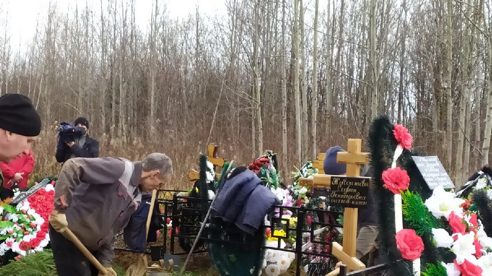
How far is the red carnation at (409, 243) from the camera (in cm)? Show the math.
Edges: (410, 228), (410, 261)
True size ≈ 15.4 cm
Size in pixels = 261 - 228 = 33 px
Focal length ≈ 610 px
Distance = focal length × true size / size in pixels = 610 × 15.4 / 33 = 284.7 cm
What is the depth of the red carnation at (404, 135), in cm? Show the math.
Edges: (394, 124), (411, 148)
True size ≈ 16.4 cm
Size in pixels = √((411 - 394)² + (148 - 124)²) = 29 px
Distance = focal length × true size / size in pixels = 610 × 16.4 / 29 = 345.0 cm
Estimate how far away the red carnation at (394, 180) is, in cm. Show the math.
Edges: (382, 179), (410, 179)
True size ≈ 14.5 cm
Size in pixels = 410 - 382 = 28 px
Distance = focal length × true size / size in pixels = 610 × 14.5 / 28 = 315.9 cm
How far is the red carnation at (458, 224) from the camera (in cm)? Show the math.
Edges: (452, 211), (463, 234)
True size ≈ 12.6 cm
Size in pixels = √((463 - 452)² + (234 - 211)²) = 25 px
Distance = focal length × true size / size in pixels = 610 × 12.6 / 25 = 307.4 cm
